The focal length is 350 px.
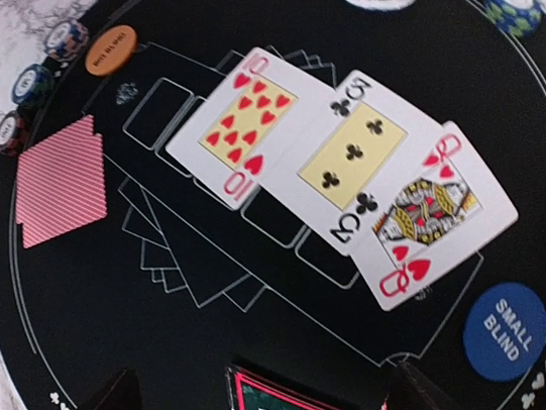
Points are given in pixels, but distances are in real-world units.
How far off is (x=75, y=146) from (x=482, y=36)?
291 mm

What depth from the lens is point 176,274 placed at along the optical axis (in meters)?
0.18

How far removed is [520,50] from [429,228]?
0.452 feet

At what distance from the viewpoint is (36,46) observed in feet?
0.93

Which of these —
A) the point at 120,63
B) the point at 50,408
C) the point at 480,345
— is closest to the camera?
the point at 480,345

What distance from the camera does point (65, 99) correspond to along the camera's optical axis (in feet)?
0.80

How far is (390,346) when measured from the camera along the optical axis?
151 mm

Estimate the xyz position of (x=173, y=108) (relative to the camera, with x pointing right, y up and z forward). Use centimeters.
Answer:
(-6.4, 6.2, 21.2)

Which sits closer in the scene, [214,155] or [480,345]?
[480,345]

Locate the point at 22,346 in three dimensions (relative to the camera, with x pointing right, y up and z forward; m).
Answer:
(-0.187, -0.106, 0.198)

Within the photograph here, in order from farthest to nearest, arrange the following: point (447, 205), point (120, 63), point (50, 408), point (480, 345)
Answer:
1. point (120, 63)
2. point (50, 408)
3. point (447, 205)
4. point (480, 345)

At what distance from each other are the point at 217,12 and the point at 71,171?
156mm

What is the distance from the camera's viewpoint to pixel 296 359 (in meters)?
0.16

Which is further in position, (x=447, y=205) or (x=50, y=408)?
(x=50, y=408)

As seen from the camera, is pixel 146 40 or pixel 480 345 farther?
pixel 146 40

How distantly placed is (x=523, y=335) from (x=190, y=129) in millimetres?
218

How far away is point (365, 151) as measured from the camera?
17.7 cm

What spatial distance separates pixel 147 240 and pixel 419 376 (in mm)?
161

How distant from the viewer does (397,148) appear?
6.83 inches

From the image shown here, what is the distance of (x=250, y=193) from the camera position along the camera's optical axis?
7.31 inches

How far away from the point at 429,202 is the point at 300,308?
0.275 ft

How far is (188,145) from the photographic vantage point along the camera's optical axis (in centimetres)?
20.2

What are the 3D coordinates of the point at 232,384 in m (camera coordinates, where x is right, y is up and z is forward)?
(-0.020, -0.092, 0.162)
